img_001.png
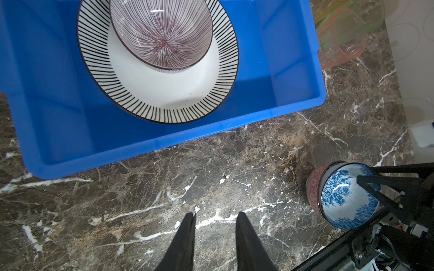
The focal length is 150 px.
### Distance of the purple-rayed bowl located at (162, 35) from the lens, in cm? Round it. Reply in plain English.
It's about 21 cm away.

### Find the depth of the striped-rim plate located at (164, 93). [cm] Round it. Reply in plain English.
Roughly 23 cm.

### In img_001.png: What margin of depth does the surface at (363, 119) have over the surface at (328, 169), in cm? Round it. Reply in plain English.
Looks like 12 cm.

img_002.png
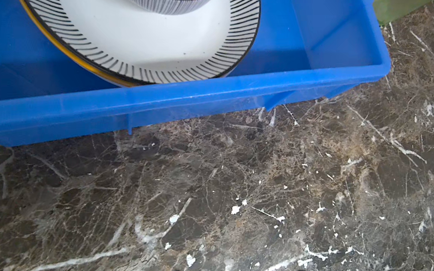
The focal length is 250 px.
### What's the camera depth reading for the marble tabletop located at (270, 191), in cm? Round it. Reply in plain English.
It's 28 cm away.

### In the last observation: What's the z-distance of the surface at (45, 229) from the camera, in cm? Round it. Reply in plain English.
It's 21 cm away.

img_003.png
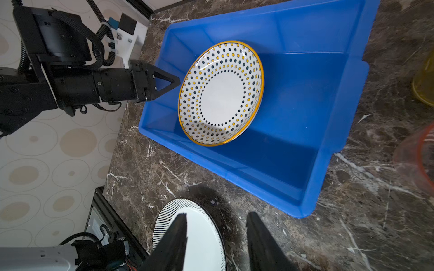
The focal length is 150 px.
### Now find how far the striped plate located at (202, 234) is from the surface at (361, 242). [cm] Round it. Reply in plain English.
~26 cm

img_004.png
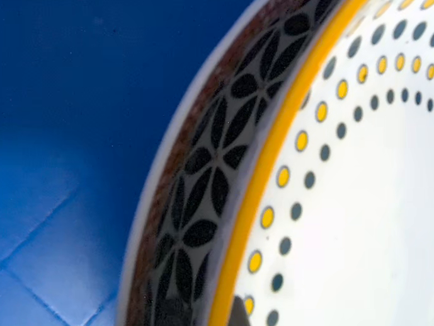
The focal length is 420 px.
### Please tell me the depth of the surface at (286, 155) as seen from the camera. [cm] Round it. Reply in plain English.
Depth: 12 cm.

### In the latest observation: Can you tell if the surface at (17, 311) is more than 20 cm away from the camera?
no

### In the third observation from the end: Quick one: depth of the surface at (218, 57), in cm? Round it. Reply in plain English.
24 cm or so.

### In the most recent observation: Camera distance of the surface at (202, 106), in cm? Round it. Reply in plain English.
Maybe 10 cm.

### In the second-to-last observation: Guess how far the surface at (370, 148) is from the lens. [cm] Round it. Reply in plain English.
Somewhere near 21 cm.

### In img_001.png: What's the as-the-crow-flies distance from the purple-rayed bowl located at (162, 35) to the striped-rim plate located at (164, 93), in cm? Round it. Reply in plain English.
I'd say 8 cm.

